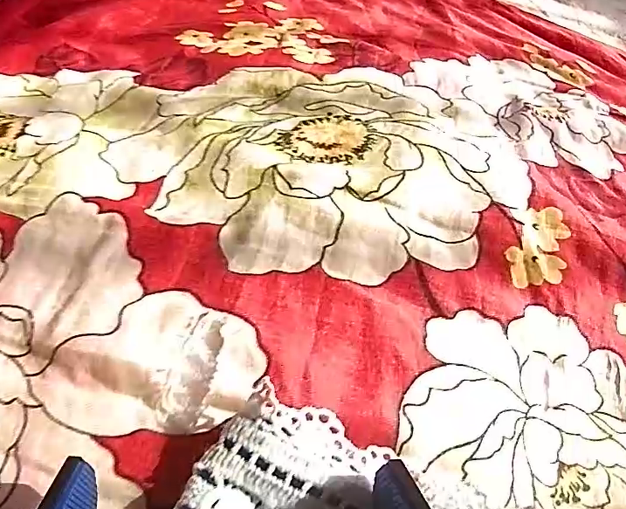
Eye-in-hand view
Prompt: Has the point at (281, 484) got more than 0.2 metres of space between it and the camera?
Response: no

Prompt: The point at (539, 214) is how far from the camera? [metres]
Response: Somewhere near 0.215 metres.

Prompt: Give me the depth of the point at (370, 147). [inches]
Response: I'd estimate 9.1 inches.

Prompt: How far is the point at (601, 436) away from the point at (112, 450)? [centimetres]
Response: Roughly 15.3 centimetres in a straight line.

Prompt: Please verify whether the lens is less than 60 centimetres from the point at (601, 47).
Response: yes

